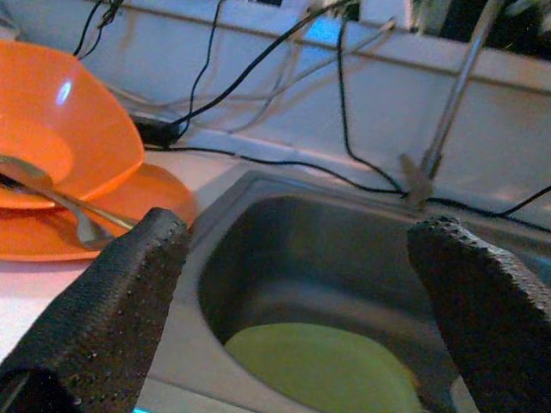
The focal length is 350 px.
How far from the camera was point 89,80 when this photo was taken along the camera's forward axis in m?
0.371

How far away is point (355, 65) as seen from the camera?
50.5 cm

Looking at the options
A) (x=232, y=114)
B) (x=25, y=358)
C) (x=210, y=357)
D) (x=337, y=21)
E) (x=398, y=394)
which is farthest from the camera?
(x=232, y=114)

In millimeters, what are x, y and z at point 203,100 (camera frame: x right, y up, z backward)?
(-116, 162, -562)

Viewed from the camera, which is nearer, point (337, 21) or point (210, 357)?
point (210, 357)

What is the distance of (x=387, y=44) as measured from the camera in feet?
1.597

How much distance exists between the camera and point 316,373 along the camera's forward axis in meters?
0.397

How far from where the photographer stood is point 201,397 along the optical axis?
0.555 feet

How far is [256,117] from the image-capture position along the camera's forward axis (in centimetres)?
56.8

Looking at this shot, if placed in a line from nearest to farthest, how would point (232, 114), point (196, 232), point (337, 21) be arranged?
point (196, 232), point (337, 21), point (232, 114)

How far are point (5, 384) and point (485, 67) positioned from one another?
0.575 metres

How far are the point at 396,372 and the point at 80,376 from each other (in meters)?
0.453

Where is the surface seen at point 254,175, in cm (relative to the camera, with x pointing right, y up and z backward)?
(-3.1, 3.8, -52.3)

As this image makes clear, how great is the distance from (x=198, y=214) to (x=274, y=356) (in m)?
0.192

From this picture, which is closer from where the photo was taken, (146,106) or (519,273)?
(519,273)

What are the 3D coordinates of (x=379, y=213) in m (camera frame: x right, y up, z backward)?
(0.150, -0.020, -0.497)

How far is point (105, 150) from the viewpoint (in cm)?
36.0

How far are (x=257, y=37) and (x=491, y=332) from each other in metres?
0.523

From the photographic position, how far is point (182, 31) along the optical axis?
53.2 cm

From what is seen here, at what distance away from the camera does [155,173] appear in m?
0.404

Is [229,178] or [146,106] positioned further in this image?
[146,106]

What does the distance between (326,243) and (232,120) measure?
25.4cm

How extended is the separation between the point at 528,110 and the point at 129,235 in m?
0.588
